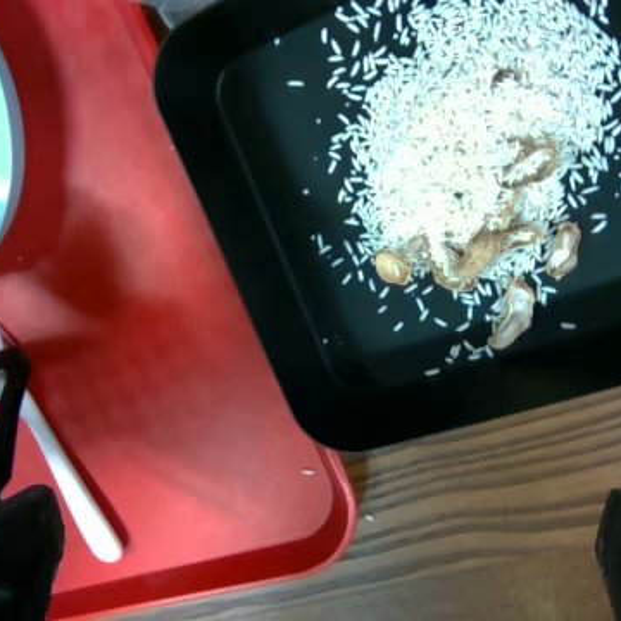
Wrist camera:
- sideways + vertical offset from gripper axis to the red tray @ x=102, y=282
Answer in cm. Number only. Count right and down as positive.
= -11.8, 3.6
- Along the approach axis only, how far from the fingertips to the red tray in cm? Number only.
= 19.5
